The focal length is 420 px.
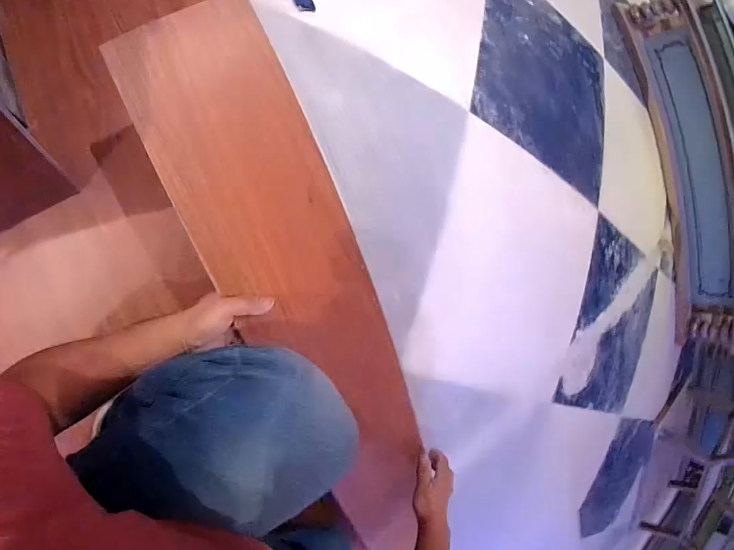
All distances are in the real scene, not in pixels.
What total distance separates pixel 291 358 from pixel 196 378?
0.078 meters

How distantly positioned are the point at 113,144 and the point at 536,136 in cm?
103.5

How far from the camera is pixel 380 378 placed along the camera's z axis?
0.601 meters

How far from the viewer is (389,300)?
873 millimetres

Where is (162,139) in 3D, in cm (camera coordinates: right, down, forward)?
(-21.7, -14.8, 39.5)

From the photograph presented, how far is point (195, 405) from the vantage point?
11.16 inches

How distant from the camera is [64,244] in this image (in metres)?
0.550

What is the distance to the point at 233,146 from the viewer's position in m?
0.436

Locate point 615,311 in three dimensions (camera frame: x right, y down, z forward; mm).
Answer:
(919, 141, 1325)

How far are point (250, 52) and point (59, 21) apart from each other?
1.700ft

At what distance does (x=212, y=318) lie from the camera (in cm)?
45.8

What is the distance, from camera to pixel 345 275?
54.1 cm

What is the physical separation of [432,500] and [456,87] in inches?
34.34

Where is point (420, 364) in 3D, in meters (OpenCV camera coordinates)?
(0.127, 0.203, 0.939)

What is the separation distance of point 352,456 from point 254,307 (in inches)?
9.14

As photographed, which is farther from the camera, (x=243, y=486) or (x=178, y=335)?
(x=178, y=335)

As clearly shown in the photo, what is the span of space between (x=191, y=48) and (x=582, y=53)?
1373 millimetres

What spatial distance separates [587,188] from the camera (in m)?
1.190

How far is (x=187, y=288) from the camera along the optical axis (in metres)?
0.661
